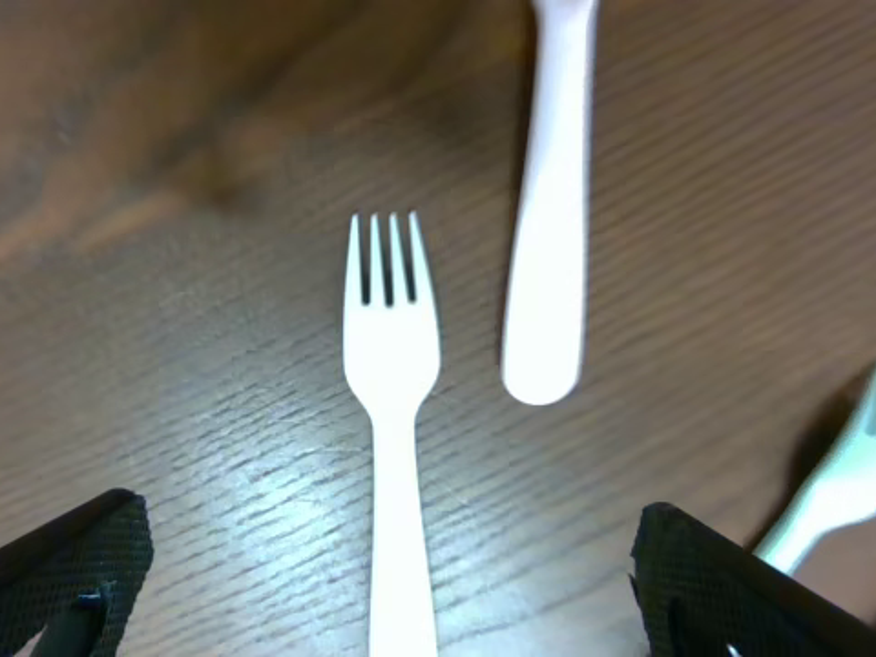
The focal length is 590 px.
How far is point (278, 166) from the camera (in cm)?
15.4
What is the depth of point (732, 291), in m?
0.17
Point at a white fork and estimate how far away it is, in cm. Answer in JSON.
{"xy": [853, 486], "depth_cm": 17.9}
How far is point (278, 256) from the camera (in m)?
0.16
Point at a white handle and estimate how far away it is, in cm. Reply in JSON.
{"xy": [548, 263], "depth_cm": 15.9}
